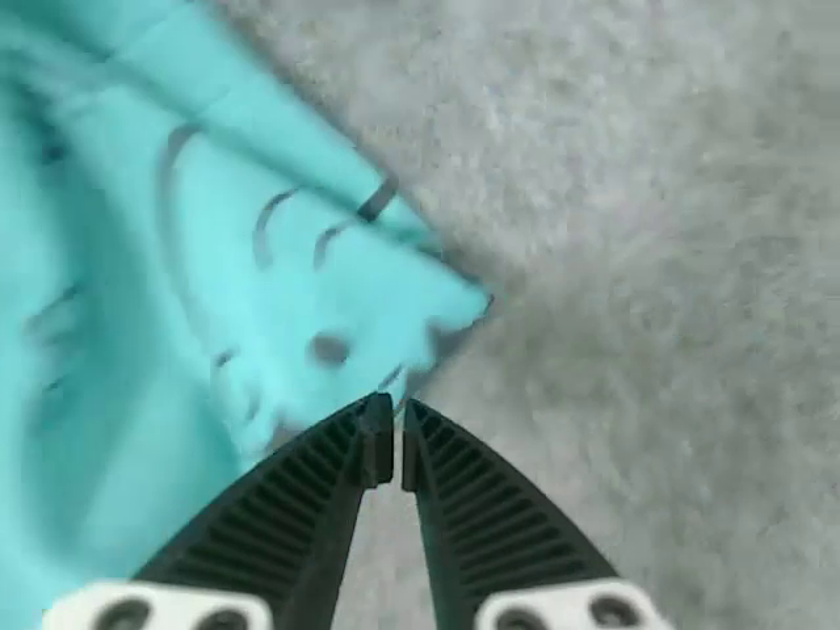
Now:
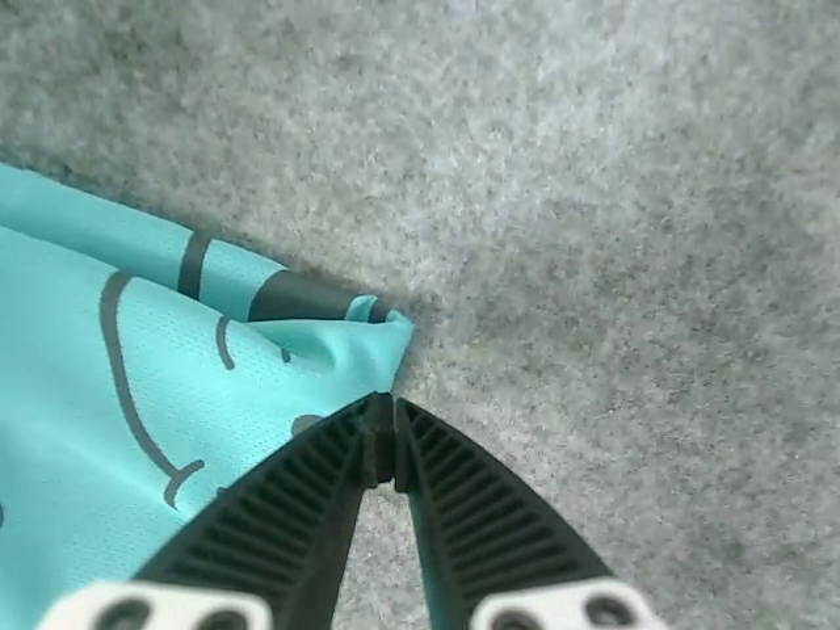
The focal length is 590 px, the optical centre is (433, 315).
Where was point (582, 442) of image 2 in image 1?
[614, 471]
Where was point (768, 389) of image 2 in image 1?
[768, 472]
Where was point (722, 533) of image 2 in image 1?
[693, 582]
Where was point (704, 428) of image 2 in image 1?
[711, 489]
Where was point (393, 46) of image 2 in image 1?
[600, 89]
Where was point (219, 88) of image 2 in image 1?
[445, 65]
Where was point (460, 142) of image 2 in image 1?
[619, 187]
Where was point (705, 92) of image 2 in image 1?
[813, 220]
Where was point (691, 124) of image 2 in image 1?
[794, 241]
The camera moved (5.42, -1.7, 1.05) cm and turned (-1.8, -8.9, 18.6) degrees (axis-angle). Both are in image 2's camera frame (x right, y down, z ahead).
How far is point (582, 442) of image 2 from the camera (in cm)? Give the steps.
In image 1: (614, 471)
Lens distortion: small
Without the rotation = (614, 471) rotated by (1.8, 8.9, -18.6) degrees = (758, 377)
Disparity in x = 758 − 582 = 176 px
Pixels from centre = 758 − 433 = 325 px
Depth = (focal length × move right − pixels from centre × move ahead) / disparity = (590 × 5.42 − 325 × 1.05) / 176 = (3197.8 − 341.25) / 176 = 2856.55 / 176 = 16.2 cm
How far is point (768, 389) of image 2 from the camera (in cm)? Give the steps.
In image 1: (768, 472)
Lens distortion: small
Without the rotation = (768, 472) rotated by (1.8, 8.9, -18.6) degrees = (934, 326)
Disparity in x = 934 − 768 = 166 px
Pixels from centre = 934 − 433 = 501 px
Depth = (focal length × move right − pixels from centre × move ahead) / disparity = (590 × 5.42 − 501 × 1.05) / 166 = (3197.8 − 526.05) / 166 = 2671.75 / 166 = 16.1 cm
